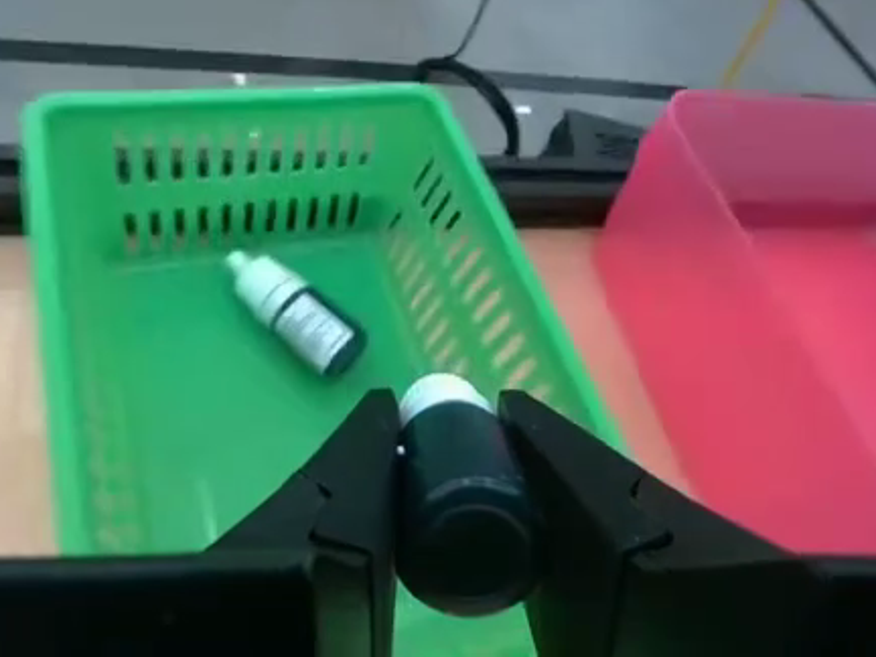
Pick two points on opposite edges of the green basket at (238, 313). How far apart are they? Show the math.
Actual size ≈ 11.2 cm
Edges: (41, 330), (535, 278)
Apparent size = √((535 - 41)² + (330 - 278)²) = 497 px
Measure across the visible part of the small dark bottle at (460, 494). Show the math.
Actual size ≈ 1.5 cm
Edges: (402, 493), (529, 496)
Apparent size = √((529 - 402)² + (496 - 493)²) = 127 px
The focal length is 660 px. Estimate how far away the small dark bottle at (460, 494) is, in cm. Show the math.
Distance from the camera = focal length · actual size / apparent size = 660 · 1.5 / 127 = 7.8 cm
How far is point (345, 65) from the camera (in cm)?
162.3
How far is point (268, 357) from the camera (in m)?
0.197
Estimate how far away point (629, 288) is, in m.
0.234
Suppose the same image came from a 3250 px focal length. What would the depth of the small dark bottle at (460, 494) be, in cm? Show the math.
Distance from the camera = focal length · actual size / apparent size = 3250 · 1.5 / 127 = 38.4 cm
